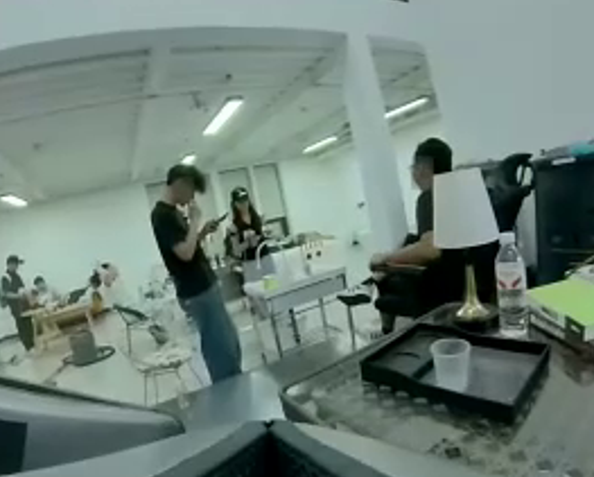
Q: Is the spot at x=443, y=109 further back in the scene than the tray @ x=477, y=380? True or false?
A: true
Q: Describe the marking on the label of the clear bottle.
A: The label is white with red markings on it.
Q: What's the camera's distance to the spot at x=394, y=399? Tell me briefly.
A: The spot at x=394, y=399 is at a depth of 1.9 feet.
Q: Estimate the true distance between the tray @ x=477, y=380 and the spot at x=529, y=254. Use a full sentence.
A: The tray @ x=477, y=380 and the spot at x=529, y=254 sit about 7.7 feet from each other.
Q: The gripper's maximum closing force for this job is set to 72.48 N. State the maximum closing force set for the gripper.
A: The maximum closing force is set to 72.48 N.
Q: What is the Euclidean distance between the spot at x=138, y=365 and the spot at x=50, y=356? Use a full sentence.
A: The direct distance between the spot at x=138, y=365 and the spot at x=50, y=356 works out to 9.1 feet.
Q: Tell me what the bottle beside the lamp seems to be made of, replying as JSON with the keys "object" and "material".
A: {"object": "bottle", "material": "clear plastic"}
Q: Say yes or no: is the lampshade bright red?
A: No, it's white.
